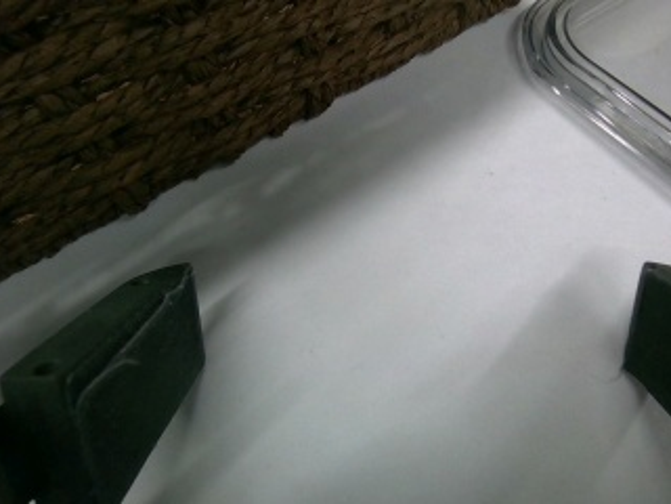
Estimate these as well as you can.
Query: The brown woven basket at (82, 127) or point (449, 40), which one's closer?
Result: the brown woven basket at (82, 127)
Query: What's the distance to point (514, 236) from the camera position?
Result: 106mm
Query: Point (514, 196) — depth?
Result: 112mm
